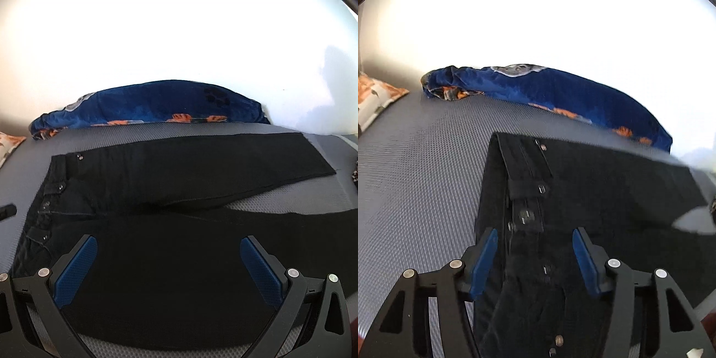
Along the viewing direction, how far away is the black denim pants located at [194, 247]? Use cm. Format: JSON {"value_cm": 22.4}
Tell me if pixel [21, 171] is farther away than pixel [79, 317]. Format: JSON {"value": true}
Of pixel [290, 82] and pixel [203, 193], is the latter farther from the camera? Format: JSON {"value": false}
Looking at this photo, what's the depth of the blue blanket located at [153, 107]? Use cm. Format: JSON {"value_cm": 43.2}
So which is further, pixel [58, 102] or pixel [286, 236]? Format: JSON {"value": "pixel [58, 102]"}
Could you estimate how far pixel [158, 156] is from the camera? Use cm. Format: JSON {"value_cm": 35.8}
